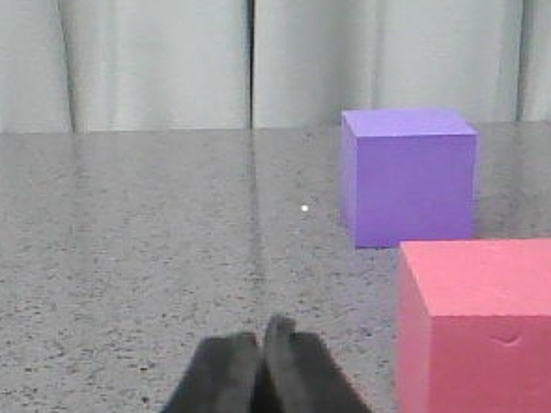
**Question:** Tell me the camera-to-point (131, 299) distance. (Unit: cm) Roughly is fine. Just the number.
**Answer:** 42

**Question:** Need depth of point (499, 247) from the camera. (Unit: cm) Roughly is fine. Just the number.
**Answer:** 31

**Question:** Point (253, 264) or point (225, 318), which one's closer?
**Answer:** point (225, 318)

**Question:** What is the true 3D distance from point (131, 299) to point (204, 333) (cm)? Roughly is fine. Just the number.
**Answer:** 5

